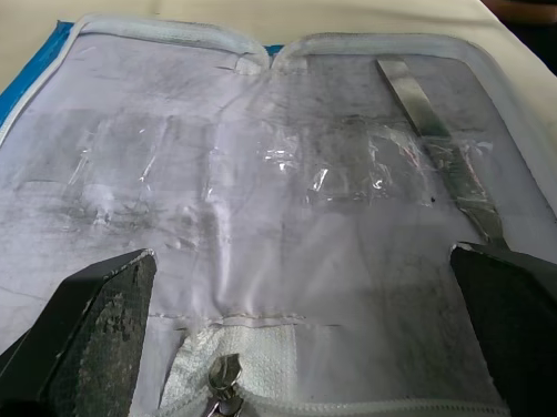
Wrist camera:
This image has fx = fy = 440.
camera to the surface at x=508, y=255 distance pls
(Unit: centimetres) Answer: Roughly 8.3 centimetres
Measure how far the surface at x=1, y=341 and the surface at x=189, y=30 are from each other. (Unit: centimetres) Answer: Roughly 15.5 centimetres
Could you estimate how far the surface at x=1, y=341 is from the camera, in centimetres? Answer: Roughly 9.3 centimetres
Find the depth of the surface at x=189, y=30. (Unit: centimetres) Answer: Roughly 19.9 centimetres
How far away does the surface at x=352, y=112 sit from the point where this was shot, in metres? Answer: Roughly 0.159 metres
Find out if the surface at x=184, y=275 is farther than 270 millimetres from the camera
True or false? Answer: False
